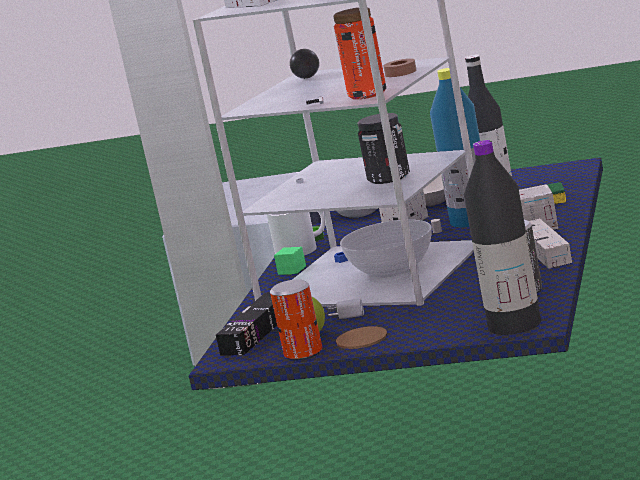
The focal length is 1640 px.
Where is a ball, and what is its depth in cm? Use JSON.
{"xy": [304, 63], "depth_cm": 308.0}
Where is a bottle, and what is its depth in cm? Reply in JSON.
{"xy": [500, 245], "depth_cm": 260.4}
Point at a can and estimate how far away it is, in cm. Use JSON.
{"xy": [296, 319], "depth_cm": 270.4}
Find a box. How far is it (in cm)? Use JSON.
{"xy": [550, 245], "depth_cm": 292.1}
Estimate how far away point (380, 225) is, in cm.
313.3
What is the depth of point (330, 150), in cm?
681.2
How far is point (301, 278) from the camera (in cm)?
313.5
